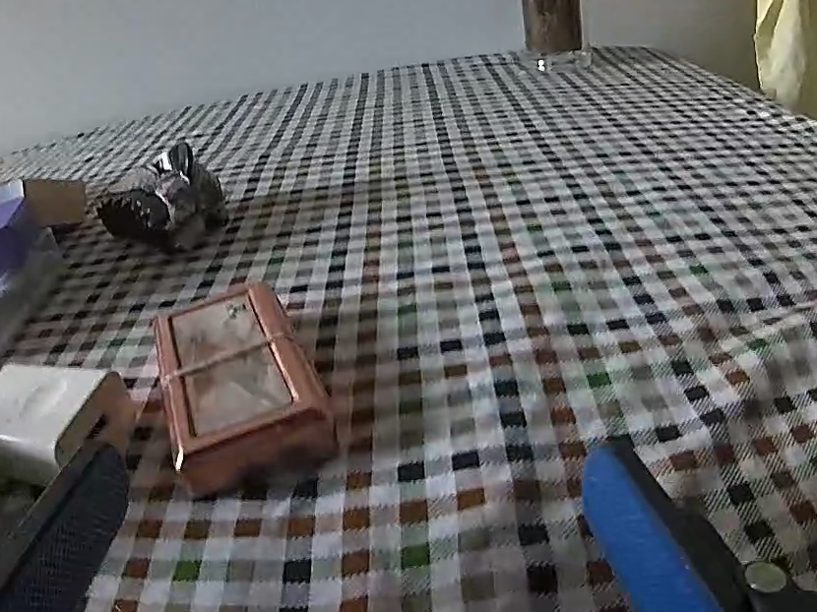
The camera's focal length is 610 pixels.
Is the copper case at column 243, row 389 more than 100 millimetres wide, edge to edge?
no

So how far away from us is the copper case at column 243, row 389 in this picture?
It's 15.5 centimetres away.

